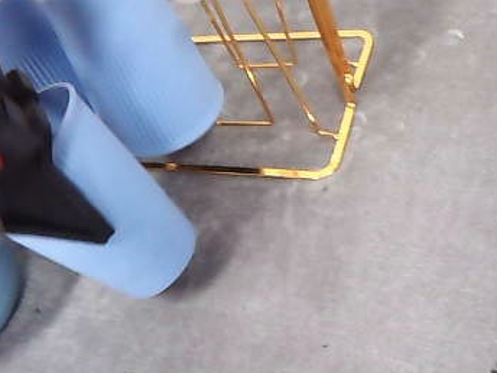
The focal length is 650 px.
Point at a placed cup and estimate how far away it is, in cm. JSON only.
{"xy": [150, 86], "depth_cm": 38.0}
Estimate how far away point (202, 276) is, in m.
0.405
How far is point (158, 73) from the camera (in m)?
0.378
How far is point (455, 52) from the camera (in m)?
0.435
